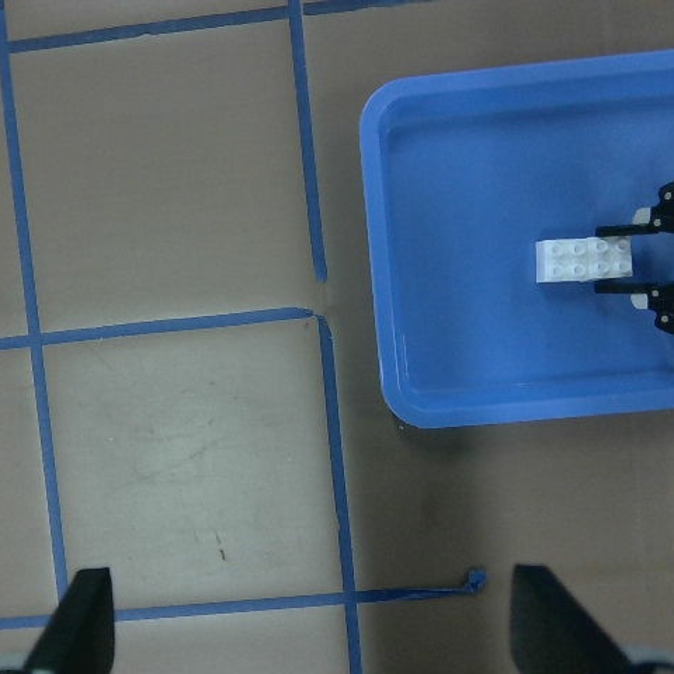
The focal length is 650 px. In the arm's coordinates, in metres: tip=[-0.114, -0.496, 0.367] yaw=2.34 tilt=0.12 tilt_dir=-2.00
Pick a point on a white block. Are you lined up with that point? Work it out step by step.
White block: at (593, 259)
Where the gripper would land: (304, 407)
Error right in the picture ≈ 0.222 m
Error up in the picture ≈ 0.113 m
Picture right, in the arm's axes = (cos(yaw), sin(yaw)) = (cos(2.34), sin(2.34)) = (-0.696, 0.718)
Picture up, in the arm's axes = (-sin(yaw), cos(yaw)) = (-0.718, -0.696)
Move = error right · picture right + error up · picture up = 0.222 · (-0.696, 0.718) + 0.113 · (-0.718, -0.696) = (-0.236, 0.081) m
Target = tip + move = (-0.114, -0.496) + (-0.236, 0.081) = (-0.350, -0.415) m
Length of the move = √((-0.236)² + 0.081²) = 0.250 m
Lined up (within 0.02 m)? 0.250 ≥ 0.02, so no
